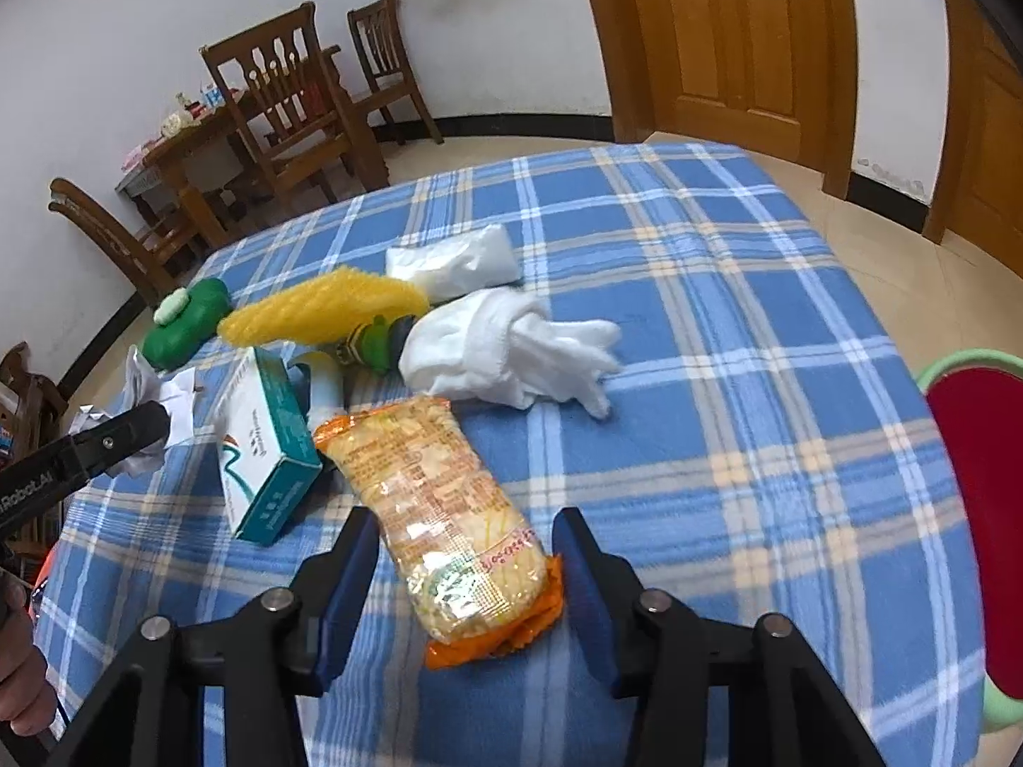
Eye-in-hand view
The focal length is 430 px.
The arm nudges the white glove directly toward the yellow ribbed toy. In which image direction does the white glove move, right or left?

left

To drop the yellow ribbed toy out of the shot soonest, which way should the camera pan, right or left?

right

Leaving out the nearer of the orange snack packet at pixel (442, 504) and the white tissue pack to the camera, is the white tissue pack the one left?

yes

